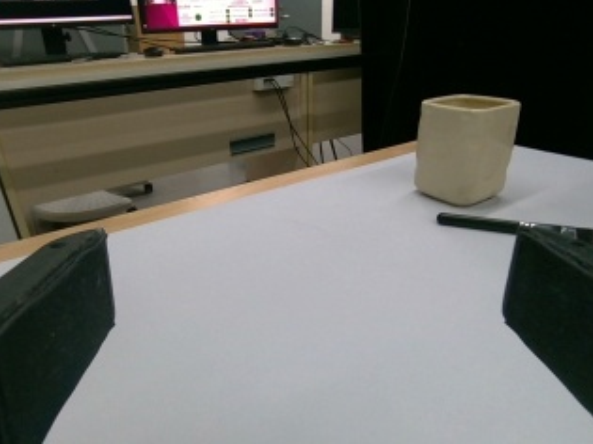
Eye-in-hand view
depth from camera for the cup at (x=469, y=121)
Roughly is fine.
It's roughly 41 centimeters from the lens.
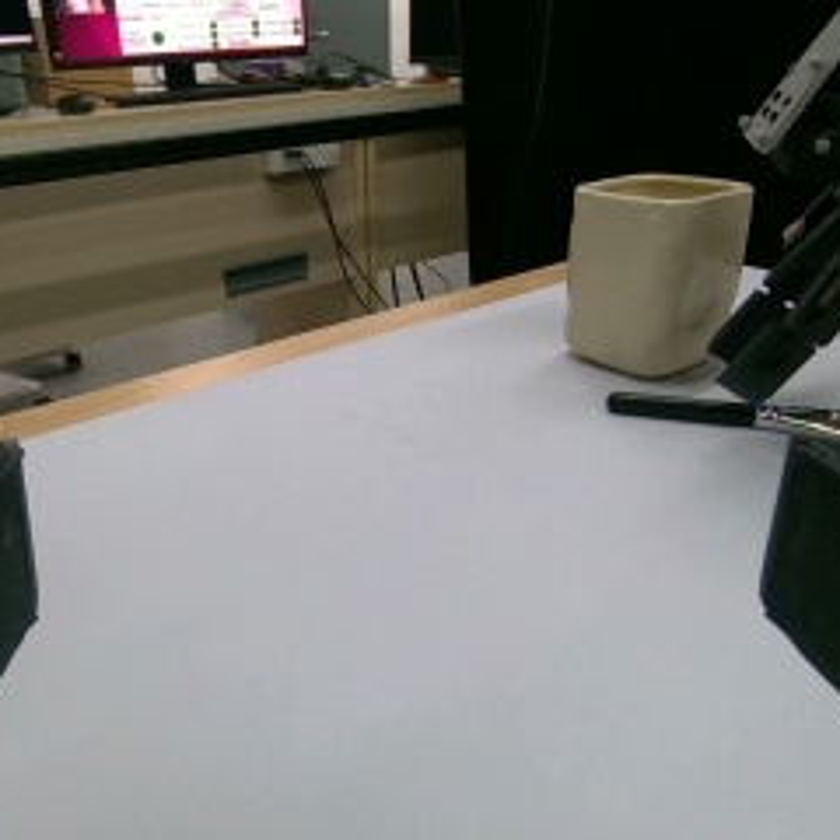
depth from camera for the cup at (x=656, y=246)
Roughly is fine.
It's roughly 42 centimeters from the lens.
